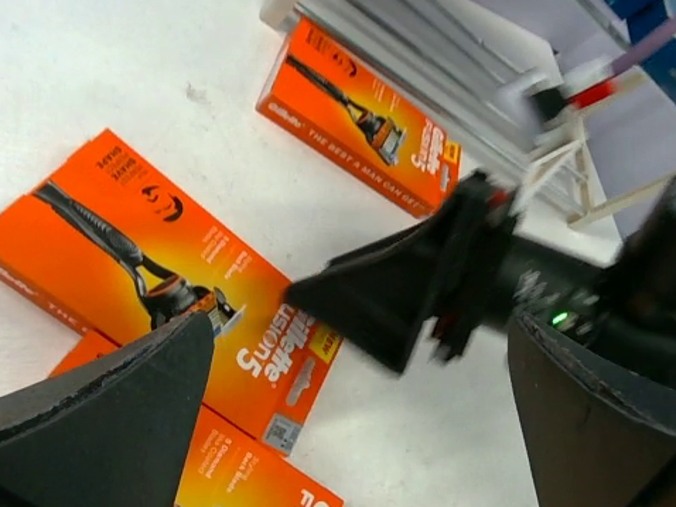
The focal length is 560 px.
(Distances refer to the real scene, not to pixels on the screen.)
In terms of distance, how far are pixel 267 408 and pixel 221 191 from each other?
0.506ft

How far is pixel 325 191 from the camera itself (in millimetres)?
450

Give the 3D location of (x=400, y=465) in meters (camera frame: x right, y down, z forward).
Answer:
(0.046, 0.153, 0.396)

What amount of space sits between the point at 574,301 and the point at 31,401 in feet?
0.78

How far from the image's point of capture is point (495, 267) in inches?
10.46

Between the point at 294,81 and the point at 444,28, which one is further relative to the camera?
the point at 444,28

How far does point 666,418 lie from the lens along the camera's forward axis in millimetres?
75

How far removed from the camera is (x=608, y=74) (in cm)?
23.8

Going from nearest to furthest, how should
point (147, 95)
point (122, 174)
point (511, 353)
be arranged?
point (511, 353), point (122, 174), point (147, 95)

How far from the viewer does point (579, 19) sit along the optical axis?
82.1 centimetres

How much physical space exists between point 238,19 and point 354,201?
0.18 m

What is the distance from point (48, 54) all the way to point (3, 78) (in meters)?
0.03

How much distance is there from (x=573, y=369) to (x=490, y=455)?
0.39m

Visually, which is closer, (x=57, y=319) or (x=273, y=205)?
(x=57, y=319)

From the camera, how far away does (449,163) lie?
1.727ft

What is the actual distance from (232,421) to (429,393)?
0.18 metres

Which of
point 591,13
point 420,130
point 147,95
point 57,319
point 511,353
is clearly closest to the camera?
point 511,353

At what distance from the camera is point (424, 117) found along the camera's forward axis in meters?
0.53

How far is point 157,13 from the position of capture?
414mm

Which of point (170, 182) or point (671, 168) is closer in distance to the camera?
point (170, 182)

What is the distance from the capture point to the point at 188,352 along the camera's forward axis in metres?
0.13

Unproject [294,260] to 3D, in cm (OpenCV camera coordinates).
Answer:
(-3.1, 0.5, 40.7)

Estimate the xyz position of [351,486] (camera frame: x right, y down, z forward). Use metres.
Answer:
(0.009, 0.155, 0.366)
